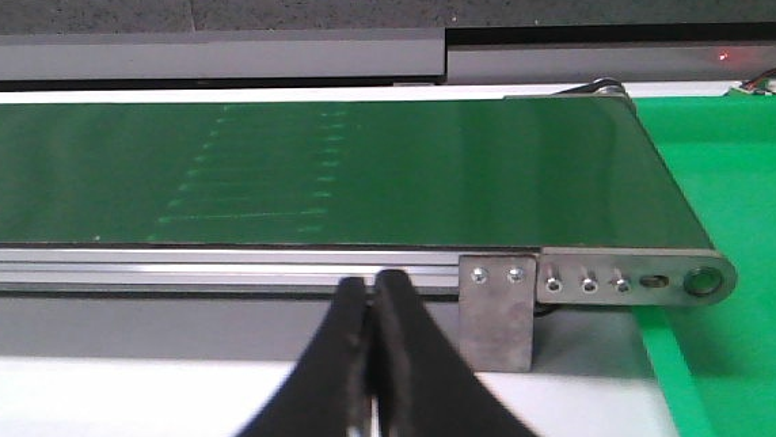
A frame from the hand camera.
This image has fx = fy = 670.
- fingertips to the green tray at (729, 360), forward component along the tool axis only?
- It's 16.3 centimeters.
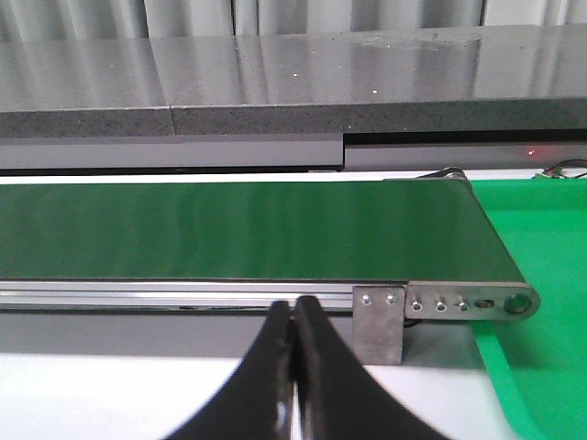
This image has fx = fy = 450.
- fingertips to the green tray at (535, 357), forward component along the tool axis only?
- It's 16.3 centimeters.
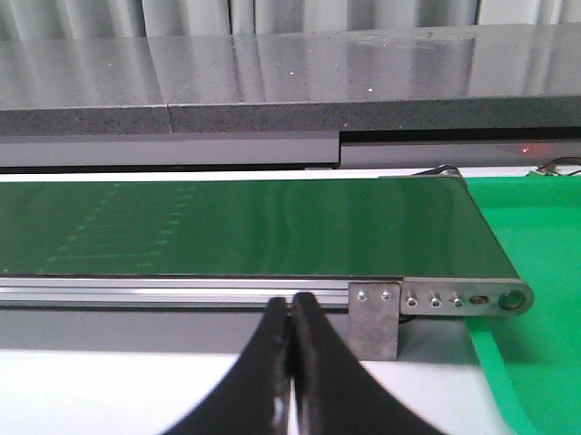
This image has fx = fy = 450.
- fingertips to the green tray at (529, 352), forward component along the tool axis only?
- It's 16.3 centimeters.
